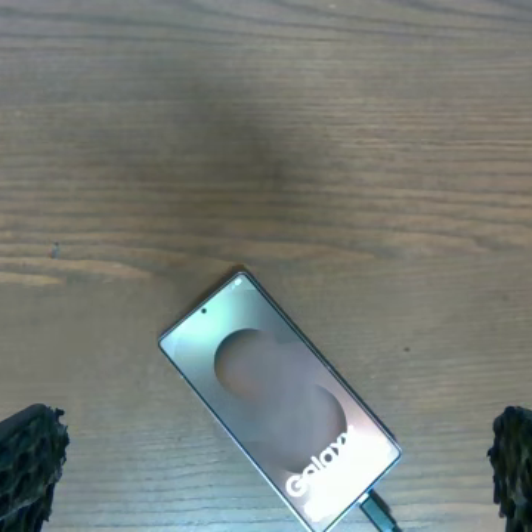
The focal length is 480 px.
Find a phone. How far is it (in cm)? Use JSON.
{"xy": [303, 427], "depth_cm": 31.3}
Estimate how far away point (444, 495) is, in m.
0.315
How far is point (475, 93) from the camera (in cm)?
39.7
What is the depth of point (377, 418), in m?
0.321
